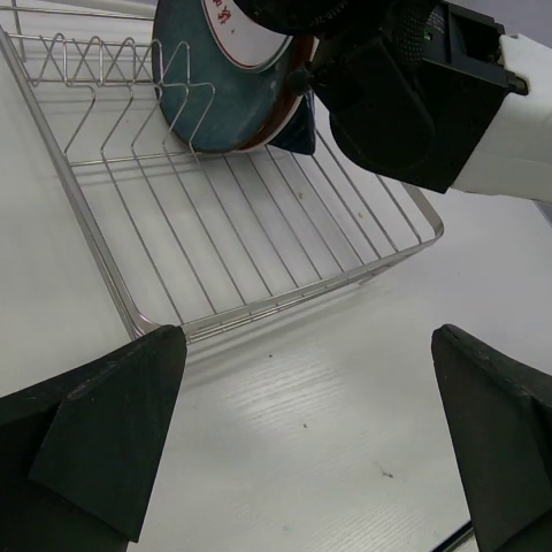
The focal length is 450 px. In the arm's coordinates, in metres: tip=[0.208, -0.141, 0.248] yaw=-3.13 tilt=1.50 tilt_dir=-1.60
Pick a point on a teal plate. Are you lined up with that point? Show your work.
Teal plate: at (239, 106)
Where the gripper would land if it went straight down: (182, 473)
Gap right in the picture ≈ -0.017 m (measured parallel to the ground, though from here the point appears right of the landing spot)
Gap up in the picture ≈ 0.298 m
Picture right, in the arm's axes = (cos(yaw), sin(yaw)) = (cos(-3.13), sin(-3.13)) = (-1.000, -0.012)
Picture up, in the arm's axes = (-sin(yaw), cos(yaw)) = (0.012, -1.000)
Move = gap right × picture right + gap up × picture up = -0.017 × (-1.000, -0.012) + 0.298 × (0.012, -1.000) = (0.021, -0.298) m
New position = tip + move = (0.208, -0.141) + (0.021, -0.298) = (0.229, -0.439) m
Length of the move = √(0.021² + (-0.298)²) = 0.299 m
Lined up (within 0.02 m)? 0.299 ≥ 0.02, so no
